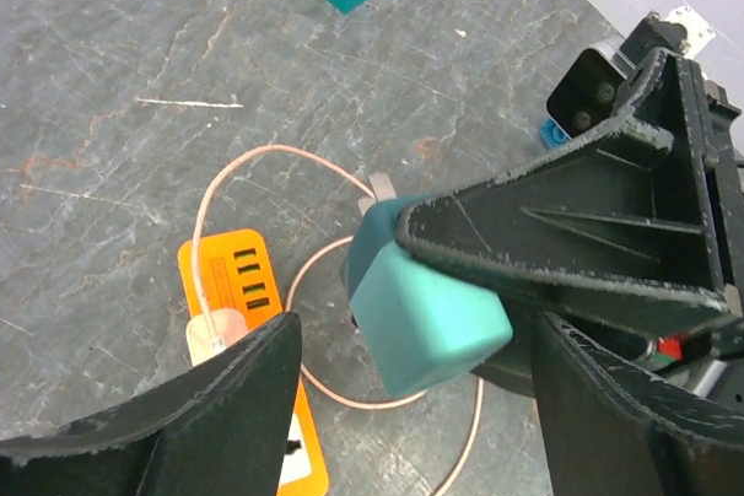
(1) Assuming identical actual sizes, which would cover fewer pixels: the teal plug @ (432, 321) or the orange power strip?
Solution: the orange power strip
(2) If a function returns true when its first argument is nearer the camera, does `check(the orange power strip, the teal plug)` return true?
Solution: no
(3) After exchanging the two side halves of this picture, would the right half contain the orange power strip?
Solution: yes
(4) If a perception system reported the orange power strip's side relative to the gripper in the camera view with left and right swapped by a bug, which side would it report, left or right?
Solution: right
